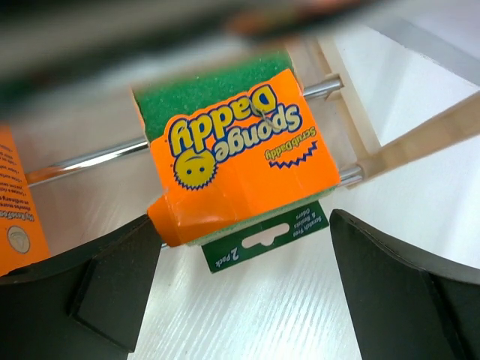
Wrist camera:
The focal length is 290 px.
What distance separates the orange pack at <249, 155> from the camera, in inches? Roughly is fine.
Around 5 in.

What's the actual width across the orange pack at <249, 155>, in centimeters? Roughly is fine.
Around 7 cm.

